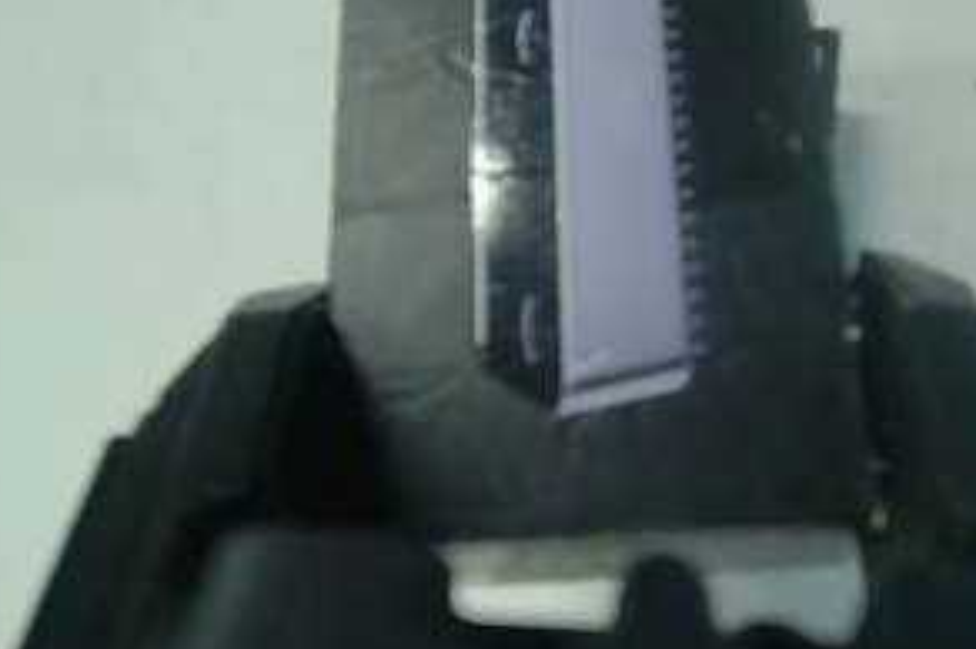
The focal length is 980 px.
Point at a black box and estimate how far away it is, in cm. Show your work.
Location: (593, 292)
Opposite edges: (337, 134), (830, 90)
Apparent size = sqrt((830 - 337)^2 + (134 - 90)^2) = 495 px
Physical size ≈ 5.5 cm
Distance = focal length * physical size / apparent size = 980 * 5.5 / 495 = 10.9 cm
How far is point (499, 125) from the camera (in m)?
0.109
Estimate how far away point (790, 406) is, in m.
0.094
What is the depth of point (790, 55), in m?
0.107
